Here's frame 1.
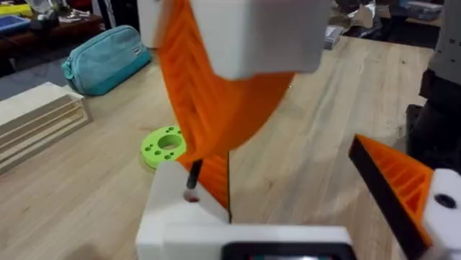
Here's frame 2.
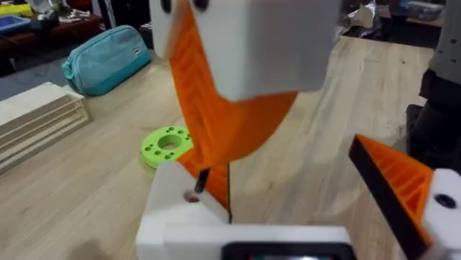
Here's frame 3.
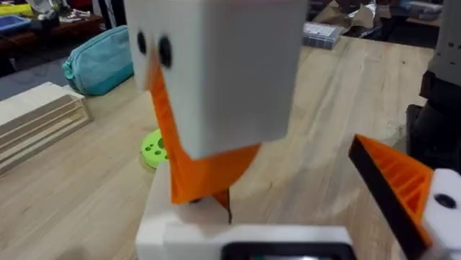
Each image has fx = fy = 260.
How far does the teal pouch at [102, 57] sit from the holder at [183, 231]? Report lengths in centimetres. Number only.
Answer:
57.3
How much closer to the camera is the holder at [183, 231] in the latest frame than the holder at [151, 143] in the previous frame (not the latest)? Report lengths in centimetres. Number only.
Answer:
31.6
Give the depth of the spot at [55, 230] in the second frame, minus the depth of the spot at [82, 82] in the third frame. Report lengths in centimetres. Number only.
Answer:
-22.0
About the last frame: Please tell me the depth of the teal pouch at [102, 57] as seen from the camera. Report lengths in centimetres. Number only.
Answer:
56.9
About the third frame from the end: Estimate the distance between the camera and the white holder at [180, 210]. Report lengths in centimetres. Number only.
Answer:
14.8
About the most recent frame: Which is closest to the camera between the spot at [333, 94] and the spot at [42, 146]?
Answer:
spot at [42, 146]
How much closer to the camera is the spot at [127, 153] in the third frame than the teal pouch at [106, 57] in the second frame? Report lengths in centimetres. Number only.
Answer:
15.3
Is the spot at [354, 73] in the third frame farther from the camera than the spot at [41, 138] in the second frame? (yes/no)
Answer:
yes
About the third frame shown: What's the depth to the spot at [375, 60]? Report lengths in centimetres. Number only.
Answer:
71.4
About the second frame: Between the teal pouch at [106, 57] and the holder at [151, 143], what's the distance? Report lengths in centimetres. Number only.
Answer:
28.6
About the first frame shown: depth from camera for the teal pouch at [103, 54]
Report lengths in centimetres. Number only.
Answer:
57.5
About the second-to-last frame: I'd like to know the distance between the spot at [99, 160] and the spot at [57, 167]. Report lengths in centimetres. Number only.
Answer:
6.0
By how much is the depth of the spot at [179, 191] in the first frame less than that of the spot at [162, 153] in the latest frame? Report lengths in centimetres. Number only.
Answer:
23.1
